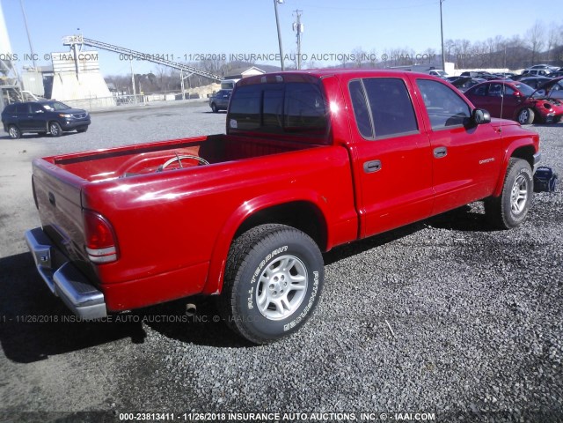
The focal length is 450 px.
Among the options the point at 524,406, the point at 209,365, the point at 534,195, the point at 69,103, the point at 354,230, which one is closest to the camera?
the point at 524,406

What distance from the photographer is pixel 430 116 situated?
4.35 m

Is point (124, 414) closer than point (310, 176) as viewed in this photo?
Yes

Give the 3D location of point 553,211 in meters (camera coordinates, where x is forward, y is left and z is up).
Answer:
(5.93, -3.56, -0.01)

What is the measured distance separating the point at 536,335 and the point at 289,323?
5.75 ft

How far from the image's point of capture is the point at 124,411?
104 inches

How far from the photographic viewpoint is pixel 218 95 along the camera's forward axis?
30.2 m

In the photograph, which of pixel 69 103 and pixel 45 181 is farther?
pixel 69 103

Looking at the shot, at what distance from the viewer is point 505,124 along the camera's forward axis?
5.14 metres

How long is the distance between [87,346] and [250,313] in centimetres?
129

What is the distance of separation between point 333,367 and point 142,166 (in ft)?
8.76

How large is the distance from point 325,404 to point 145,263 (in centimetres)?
133

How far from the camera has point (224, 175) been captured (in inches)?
115

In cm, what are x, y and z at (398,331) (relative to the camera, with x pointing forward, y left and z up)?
(334, -87, -89)

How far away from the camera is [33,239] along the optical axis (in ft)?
11.7

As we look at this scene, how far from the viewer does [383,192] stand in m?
3.84

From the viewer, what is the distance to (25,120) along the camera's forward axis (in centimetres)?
2059

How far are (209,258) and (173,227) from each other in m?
0.33

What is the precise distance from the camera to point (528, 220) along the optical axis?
223 inches

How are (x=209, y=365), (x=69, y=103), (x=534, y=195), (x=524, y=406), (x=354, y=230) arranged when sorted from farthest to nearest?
(x=69, y=103) > (x=534, y=195) > (x=354, y=230) > (x=209, y=365) > (x=524, y=406)

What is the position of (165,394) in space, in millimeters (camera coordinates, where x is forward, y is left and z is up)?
(2779, 710, -1120)

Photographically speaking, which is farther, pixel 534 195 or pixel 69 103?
pixel 69 103

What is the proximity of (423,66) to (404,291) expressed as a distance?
60.4 meters
